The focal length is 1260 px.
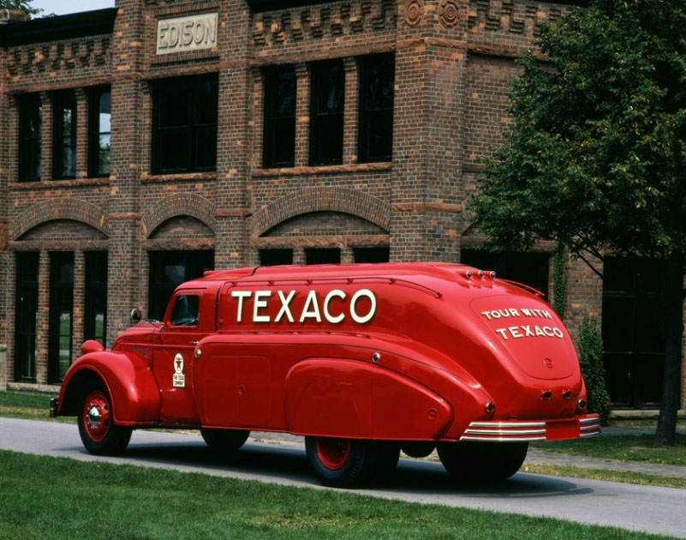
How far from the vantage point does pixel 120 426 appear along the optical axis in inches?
626

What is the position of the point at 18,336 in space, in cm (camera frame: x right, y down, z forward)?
(-774, 158, 3012)

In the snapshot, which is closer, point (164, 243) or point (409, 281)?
point (409, 281)

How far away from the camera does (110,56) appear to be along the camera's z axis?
27.9 m

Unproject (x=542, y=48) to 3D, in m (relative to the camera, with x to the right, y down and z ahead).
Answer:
(3.12, -3.46, 19.73)

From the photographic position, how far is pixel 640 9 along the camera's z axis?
721 inches

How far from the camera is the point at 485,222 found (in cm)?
1936

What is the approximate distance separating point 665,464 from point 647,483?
2.45 m

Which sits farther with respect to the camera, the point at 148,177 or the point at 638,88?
the point at 148,177

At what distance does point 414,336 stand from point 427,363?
40 centimetres

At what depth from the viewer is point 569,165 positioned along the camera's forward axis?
707 inches

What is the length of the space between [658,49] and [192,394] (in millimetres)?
8316

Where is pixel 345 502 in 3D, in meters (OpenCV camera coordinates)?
(0.02, 2.17, 11.78)

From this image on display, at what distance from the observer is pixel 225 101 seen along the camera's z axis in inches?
1003

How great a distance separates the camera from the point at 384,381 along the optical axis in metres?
13.0

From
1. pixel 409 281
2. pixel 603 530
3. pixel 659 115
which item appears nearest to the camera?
pixel 603 530

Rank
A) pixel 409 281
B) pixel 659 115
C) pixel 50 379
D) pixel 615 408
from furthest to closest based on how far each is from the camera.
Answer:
pixel 50 379 → pixel 615 408 → pixel 659 115 → pixel 409 281

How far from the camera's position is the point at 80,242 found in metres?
28.5

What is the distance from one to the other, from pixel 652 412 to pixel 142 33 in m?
13.3

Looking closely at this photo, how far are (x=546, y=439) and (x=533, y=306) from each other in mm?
1508

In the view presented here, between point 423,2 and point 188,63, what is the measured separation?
6147 mm

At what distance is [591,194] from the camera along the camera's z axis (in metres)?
17.8
